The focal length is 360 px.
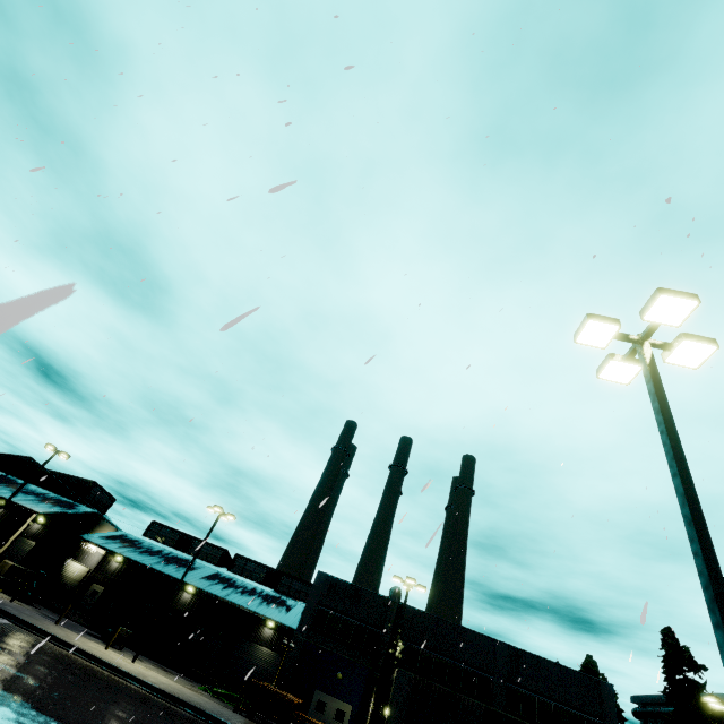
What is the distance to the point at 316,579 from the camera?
107ft

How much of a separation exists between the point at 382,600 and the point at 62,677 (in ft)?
78.9

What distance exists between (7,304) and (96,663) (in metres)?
28.0

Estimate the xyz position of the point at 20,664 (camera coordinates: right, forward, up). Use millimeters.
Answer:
(-12506, 13273, -11096)

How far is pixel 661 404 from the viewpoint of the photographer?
21.1 feet

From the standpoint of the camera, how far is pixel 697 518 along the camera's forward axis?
199 inches

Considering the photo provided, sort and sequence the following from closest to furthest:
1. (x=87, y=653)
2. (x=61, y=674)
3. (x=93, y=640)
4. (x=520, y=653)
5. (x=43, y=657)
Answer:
(x=61, y=674) < (x=43, y=657) < (x=87, y=653) < (x=93, y=640) < (x=520, y=653)

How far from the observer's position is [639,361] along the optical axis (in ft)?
24.2

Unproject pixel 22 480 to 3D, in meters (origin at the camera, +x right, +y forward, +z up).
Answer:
(-37.45, 39.88, -13.02)

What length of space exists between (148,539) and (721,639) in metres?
53.3

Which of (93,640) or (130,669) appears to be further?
(93,640)

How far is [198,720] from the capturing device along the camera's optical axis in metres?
17.2

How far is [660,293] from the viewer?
6.82 metres

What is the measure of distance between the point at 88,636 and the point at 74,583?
1463cm

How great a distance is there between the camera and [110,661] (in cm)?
1983

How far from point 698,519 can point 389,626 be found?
31.5 metres

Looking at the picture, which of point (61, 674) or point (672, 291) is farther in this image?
point (61, 674)

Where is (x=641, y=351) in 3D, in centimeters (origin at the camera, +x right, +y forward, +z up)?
(573, 740, 22)

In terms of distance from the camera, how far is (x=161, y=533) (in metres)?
45.1

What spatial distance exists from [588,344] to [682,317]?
1.63m

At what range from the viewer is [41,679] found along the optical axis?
1266 cm

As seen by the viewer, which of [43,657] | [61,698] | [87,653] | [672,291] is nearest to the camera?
[672,291]

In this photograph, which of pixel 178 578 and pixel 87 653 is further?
pixel 178 578
